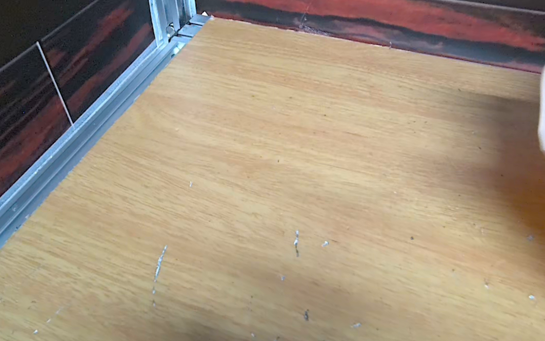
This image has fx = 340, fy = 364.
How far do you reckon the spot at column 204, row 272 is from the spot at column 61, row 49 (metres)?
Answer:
0.251 metres or so.
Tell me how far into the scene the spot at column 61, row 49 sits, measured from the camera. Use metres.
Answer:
The camera is 0.312 metres from the spot at column 61, row 49.
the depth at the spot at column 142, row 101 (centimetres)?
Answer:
Estimated at 30.7 centimetres.
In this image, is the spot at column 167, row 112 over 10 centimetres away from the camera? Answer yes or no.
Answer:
yes
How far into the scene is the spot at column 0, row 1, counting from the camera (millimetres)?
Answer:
The spot at column 0, row 1 sits about 254 millimetres away.
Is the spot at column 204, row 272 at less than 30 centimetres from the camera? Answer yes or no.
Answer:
yes
